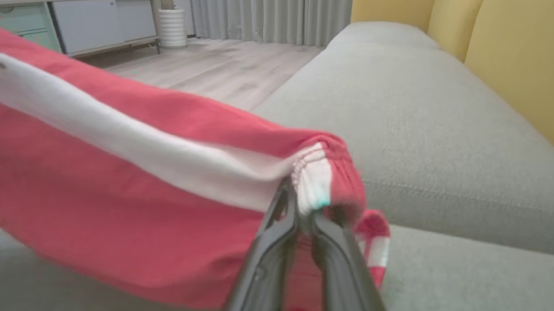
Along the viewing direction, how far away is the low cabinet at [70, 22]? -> 1974 mm
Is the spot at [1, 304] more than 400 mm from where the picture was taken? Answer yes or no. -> No
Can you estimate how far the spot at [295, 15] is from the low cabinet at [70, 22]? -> 2168 mm
